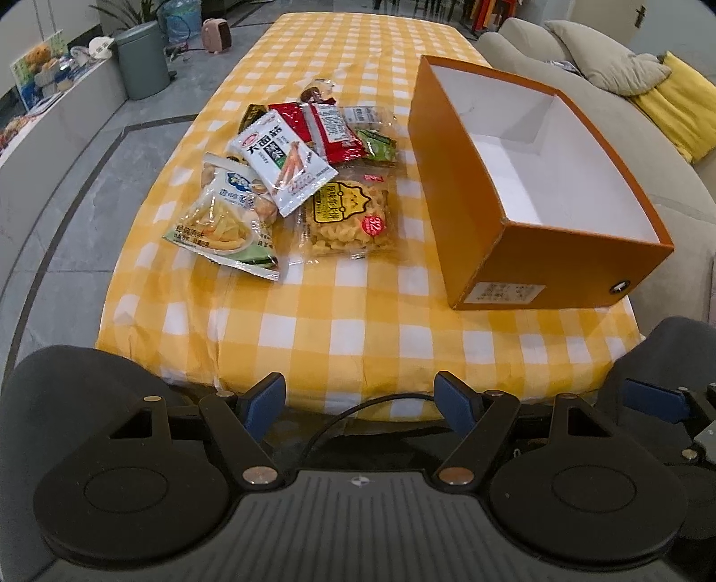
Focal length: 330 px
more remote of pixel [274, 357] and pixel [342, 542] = pixel [274, 357]
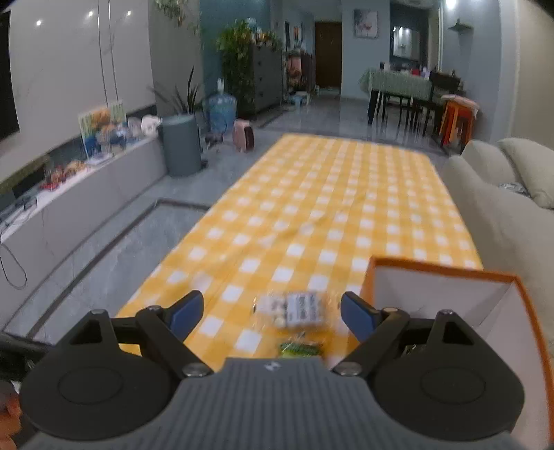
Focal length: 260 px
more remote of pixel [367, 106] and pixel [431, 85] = pixel [367, 106]
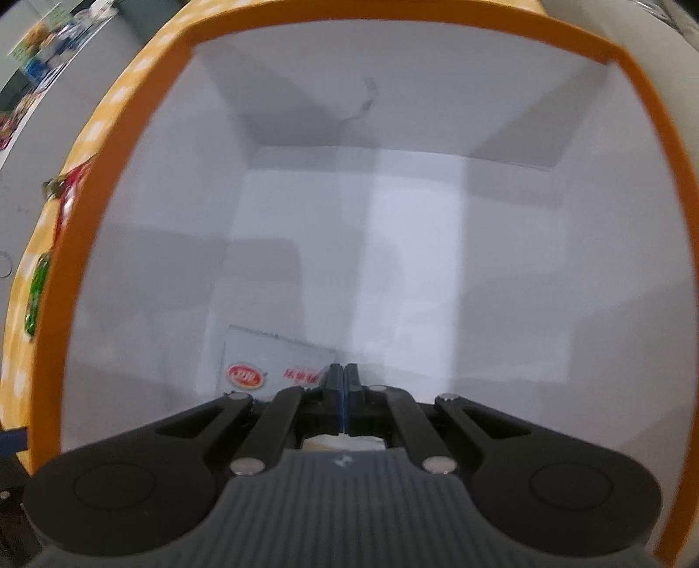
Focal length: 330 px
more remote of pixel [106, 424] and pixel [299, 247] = pixel [299, 247]
